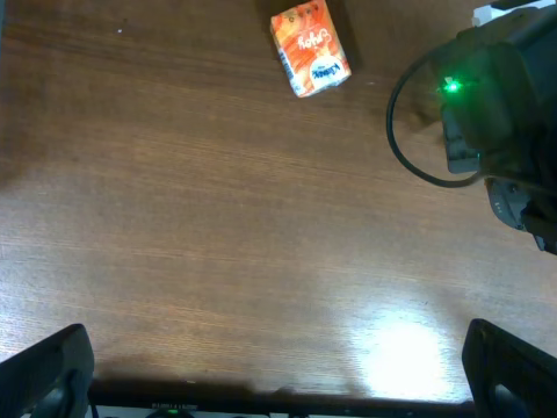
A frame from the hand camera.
**Question:** How far forward must the end effector still travel before its fingertips draw even with the orange carton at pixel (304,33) (cm)?
**Answer:** About 30.5 centimetres.

**Question:** how far should the hand go to the side and up or down to be in front of the orange carton
(Unit: cm)
**Answer:** Move 2.2 centimetres right and 6.6 centimetres up to align with the orange carton.

